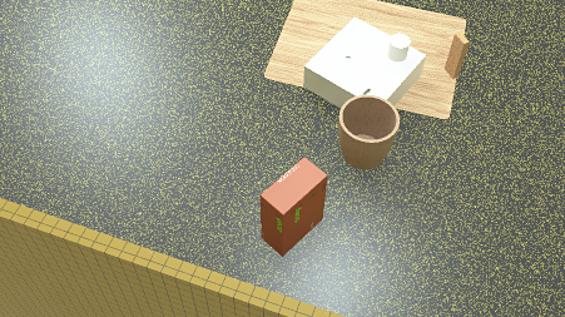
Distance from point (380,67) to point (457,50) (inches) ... 5 inches
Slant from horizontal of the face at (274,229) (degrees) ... 90 degrees
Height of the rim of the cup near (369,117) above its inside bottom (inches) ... 3 inches
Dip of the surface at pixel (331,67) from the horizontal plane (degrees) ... 0 degrees
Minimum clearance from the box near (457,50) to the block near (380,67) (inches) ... 2 inches
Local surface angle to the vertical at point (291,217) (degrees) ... 1 degree
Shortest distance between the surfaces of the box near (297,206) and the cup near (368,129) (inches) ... 4 inches
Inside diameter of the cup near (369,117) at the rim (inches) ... 3 inches
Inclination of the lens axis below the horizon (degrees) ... 56 degrees
